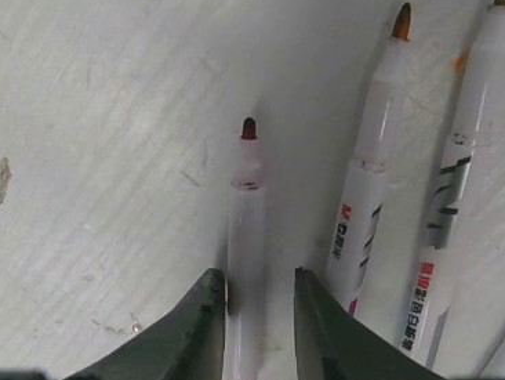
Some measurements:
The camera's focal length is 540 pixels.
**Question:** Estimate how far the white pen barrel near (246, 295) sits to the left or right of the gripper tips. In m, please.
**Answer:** left by 0.004

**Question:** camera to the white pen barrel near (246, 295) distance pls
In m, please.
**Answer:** 0.148

